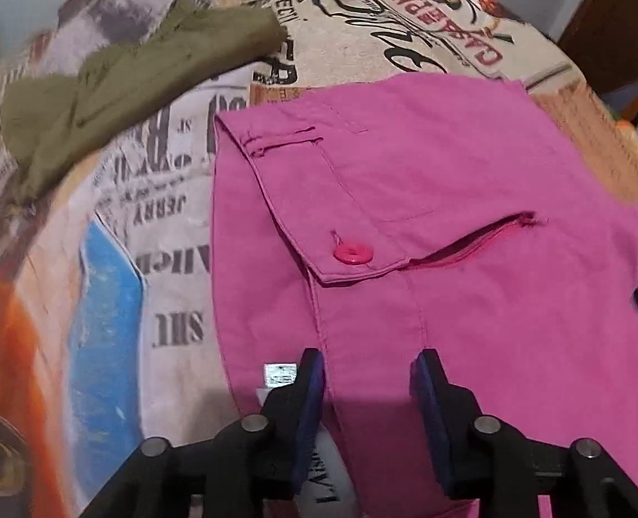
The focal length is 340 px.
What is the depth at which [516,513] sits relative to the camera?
0.137ft

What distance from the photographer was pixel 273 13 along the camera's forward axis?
227 mm

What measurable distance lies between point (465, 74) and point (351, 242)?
10.54 inches

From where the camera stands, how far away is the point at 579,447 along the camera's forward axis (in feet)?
0.177

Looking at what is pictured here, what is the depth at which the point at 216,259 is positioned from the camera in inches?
5.70

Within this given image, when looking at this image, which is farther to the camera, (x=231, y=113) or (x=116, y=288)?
(x=231, y=113)

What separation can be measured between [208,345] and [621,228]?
0.852ft

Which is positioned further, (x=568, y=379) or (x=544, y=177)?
(x=544, y=177)

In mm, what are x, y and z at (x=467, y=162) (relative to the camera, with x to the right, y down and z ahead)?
(95, -64, 201)

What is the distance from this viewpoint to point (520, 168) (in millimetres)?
203

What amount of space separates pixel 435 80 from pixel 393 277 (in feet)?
0.737

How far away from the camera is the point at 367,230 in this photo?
155 millimetres

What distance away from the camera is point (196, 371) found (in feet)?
0.394

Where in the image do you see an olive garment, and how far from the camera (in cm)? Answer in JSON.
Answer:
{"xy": [108, 94], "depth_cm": 24.0}

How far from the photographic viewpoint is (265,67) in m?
0.250

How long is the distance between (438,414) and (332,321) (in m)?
0.056

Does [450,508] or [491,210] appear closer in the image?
[450,508]

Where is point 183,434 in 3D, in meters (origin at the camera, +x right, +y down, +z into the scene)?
(-0.051, 0.062, 0.105)
